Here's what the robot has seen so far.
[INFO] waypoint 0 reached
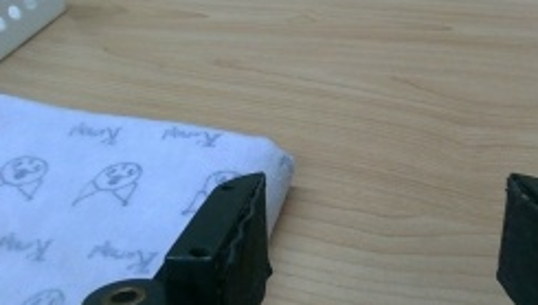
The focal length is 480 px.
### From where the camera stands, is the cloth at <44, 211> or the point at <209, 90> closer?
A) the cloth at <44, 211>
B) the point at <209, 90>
A)

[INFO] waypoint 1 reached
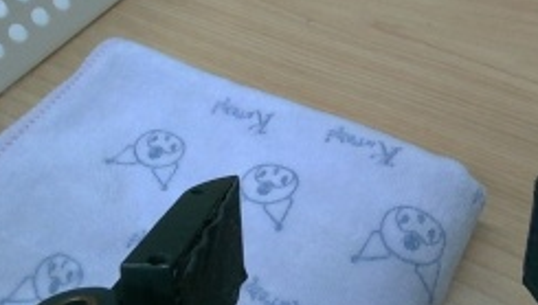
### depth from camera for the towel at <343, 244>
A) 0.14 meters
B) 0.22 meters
A)

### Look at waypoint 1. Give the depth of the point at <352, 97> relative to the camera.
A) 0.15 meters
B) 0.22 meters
B)

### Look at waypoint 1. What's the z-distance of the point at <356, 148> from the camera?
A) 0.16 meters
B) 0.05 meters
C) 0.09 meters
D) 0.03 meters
A)

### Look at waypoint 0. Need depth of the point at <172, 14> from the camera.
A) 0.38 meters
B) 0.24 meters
A)

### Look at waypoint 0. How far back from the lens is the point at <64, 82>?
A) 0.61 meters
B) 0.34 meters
B)

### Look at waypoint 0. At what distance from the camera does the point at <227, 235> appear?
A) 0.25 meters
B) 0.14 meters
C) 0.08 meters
C)

